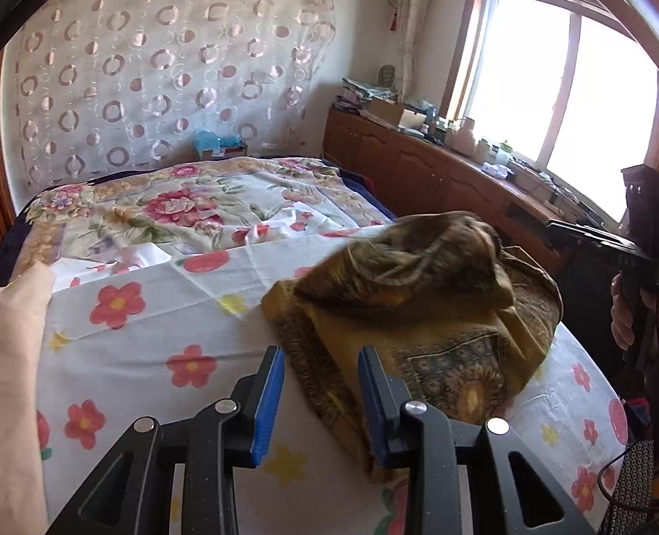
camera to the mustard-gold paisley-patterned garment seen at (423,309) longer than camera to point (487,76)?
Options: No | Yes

No

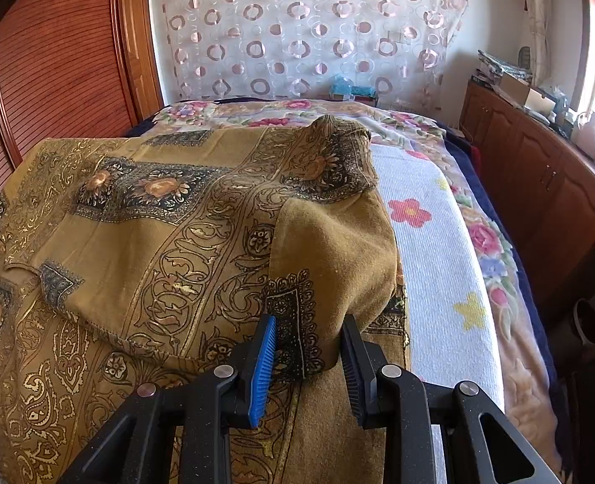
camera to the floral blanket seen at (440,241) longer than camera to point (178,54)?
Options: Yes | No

No

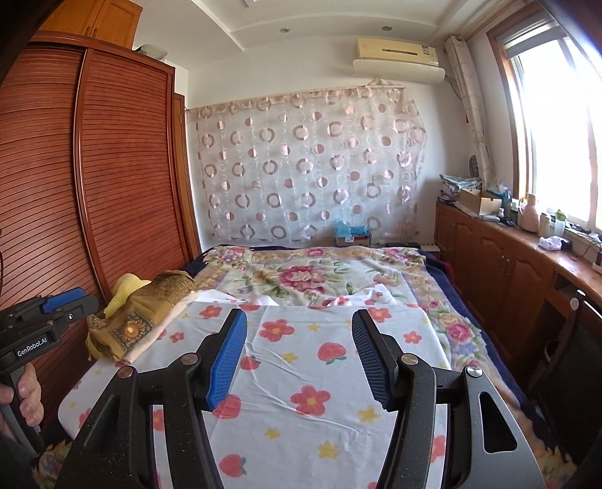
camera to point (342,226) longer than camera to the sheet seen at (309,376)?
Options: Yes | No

Yes

